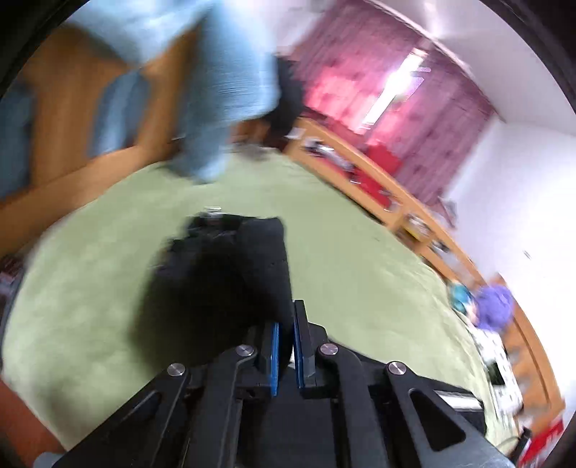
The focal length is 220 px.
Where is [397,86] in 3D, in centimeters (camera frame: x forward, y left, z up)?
(164.8, -119.9, 173.9)

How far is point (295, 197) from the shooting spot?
0.778m

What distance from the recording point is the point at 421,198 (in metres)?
2.248

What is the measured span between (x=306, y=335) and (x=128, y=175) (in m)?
0.479

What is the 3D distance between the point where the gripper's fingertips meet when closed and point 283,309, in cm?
2.1

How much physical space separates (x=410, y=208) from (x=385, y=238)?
25.0 centimetres

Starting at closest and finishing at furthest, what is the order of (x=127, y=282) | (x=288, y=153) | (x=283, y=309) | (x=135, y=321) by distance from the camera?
1. (x=283, y=309)
2. (x=135, y=321)
3. (x=127, y=282)
4. (x=288, y=153)

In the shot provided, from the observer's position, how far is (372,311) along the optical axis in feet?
1.640

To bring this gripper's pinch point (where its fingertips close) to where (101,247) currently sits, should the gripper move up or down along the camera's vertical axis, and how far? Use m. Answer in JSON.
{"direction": "up", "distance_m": 0.039}

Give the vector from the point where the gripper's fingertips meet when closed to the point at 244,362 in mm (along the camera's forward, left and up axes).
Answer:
(-56, 15, -7)

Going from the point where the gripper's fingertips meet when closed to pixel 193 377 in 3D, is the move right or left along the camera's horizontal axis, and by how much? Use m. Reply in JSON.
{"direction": "left", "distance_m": 0.034}

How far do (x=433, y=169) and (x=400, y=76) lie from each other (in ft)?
3.751

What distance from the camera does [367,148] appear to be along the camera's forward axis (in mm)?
2013

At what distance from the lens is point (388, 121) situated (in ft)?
6.162

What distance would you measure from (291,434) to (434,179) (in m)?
2.797

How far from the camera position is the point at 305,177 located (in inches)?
38.50

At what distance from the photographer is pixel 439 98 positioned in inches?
61.93

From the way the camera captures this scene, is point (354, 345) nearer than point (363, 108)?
Yes

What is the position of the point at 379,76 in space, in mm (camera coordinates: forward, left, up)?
(1635, -1002, 1834)

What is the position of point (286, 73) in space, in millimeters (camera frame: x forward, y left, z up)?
(552, -6, 577)

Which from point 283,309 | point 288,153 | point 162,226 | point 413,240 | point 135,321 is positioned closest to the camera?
point 283,309

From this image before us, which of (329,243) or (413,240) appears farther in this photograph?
(413,240)

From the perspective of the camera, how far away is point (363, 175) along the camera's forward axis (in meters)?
1.980

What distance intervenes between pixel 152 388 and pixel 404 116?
8.712 ft

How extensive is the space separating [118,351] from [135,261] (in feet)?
0.444

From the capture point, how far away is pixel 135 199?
331 mm
